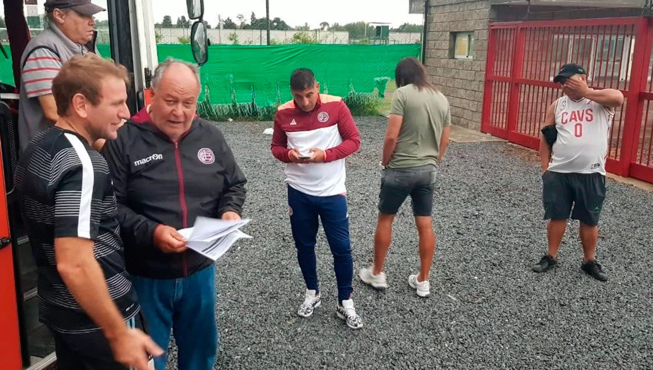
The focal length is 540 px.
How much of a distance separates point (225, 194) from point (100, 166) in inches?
28.5

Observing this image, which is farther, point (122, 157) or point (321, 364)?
point (321, 364)

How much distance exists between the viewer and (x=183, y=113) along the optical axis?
2160mm

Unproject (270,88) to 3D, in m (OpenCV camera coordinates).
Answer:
(-1.41, -2.45, 13.72)

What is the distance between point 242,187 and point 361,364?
55.3 inches

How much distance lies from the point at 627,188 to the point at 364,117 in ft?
25.9

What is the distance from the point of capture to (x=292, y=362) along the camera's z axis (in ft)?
10.6

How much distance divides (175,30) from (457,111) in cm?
1450

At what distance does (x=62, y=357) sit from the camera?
193 cm

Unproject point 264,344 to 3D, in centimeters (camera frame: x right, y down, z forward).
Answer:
(-39, 100, 342)

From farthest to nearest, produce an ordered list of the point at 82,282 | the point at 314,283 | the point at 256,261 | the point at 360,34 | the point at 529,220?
1. the point at 360,34
2. the point at 529,220
3. the point at 256,261
4. the point at 314,283
5. the point at 82,282

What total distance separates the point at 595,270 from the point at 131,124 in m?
3.83

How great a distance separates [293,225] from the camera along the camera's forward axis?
141 inches

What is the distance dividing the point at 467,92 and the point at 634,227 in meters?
6.73

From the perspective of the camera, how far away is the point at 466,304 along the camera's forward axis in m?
3.96

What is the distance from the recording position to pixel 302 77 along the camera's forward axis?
129 inches

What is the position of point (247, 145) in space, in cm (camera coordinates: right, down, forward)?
(-150, -75, 1028)

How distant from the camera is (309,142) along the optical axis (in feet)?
11.3

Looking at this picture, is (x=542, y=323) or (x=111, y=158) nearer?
(x=111, y=158)

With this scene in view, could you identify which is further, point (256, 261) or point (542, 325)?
point (256, 261)

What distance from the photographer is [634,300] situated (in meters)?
4.03

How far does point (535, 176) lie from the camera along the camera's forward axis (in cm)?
782

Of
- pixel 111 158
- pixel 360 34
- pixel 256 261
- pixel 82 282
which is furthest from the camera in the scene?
pixel 360 34
